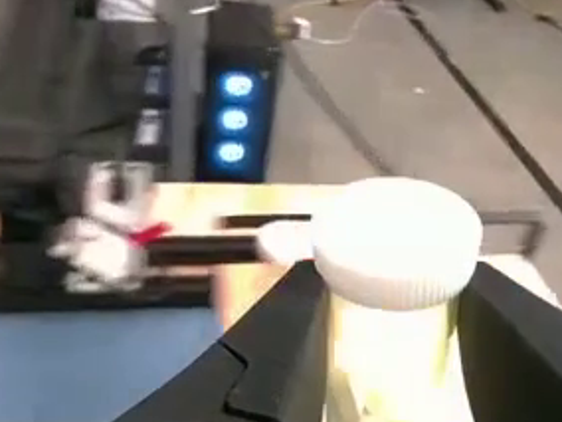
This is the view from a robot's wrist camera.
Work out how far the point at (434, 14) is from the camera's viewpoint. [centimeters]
About 396.6 cm
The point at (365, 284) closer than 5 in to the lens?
Yes
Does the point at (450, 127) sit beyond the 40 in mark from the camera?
Yes
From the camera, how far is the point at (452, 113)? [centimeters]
About 282.3 cm
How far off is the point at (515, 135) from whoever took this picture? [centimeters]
About 267.6 cm
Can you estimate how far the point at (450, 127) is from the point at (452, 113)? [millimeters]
About 147 mm
